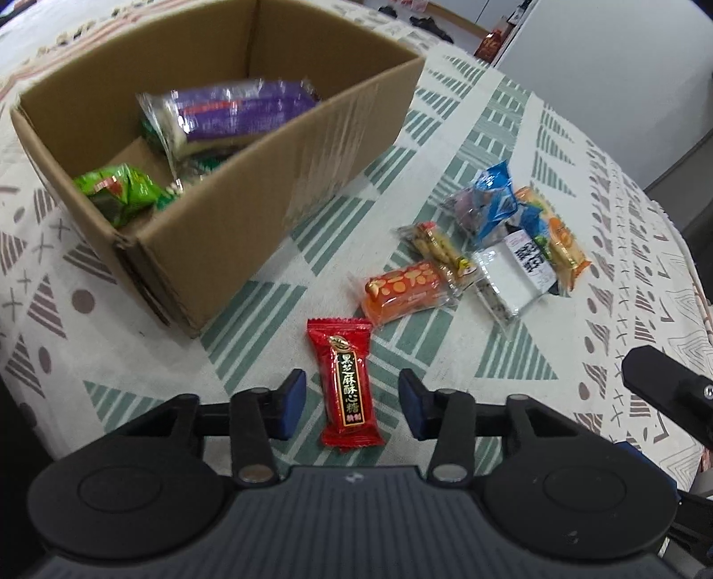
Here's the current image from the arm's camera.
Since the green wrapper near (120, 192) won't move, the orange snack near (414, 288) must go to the left in the image to meet it.
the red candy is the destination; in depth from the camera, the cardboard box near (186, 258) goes farther
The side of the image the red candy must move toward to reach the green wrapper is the left.
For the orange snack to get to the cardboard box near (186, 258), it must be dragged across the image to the left.
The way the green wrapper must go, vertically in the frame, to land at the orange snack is down.
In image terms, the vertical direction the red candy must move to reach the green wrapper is up.
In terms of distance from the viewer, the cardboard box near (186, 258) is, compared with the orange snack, closer.
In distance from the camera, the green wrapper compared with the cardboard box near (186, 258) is farther.
